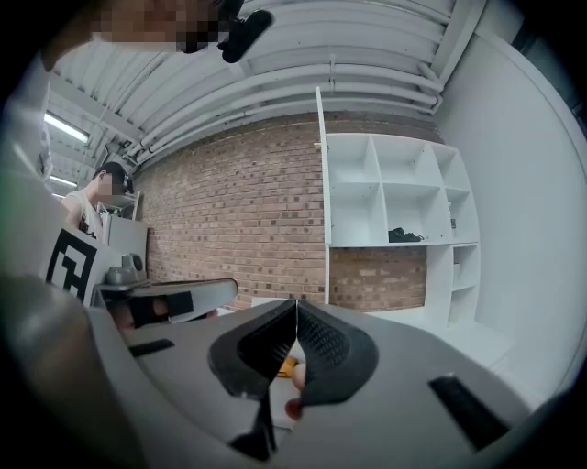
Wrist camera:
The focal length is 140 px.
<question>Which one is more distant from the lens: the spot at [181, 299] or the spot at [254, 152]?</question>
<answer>The spot at [254, 152]</answer>
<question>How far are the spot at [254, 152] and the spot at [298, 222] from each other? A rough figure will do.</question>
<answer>0.78 meters</answer>
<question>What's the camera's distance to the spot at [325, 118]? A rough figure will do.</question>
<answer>1.09 meters</answer>
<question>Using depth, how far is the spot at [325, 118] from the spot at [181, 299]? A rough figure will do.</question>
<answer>1.57 meters</answer>
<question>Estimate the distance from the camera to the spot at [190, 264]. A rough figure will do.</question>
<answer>1.11 meters</answer>
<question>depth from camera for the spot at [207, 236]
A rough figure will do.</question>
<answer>1.11 meters</answer>
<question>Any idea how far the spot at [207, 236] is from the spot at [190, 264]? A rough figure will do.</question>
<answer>0.34 meters</answer>
